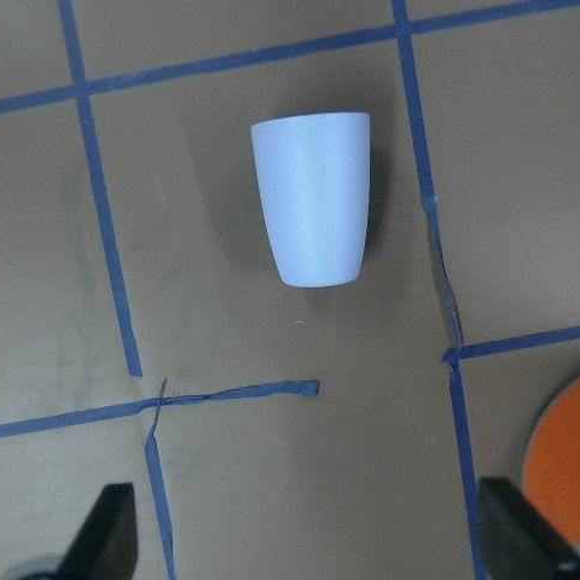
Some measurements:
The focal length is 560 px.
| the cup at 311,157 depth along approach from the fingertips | 20 centimeters |
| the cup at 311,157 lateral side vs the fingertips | right |
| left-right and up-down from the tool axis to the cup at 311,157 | right by 2 centimeters / up by 12 centimeters |
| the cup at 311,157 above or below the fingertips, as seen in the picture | above |
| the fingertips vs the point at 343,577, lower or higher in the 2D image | higher |
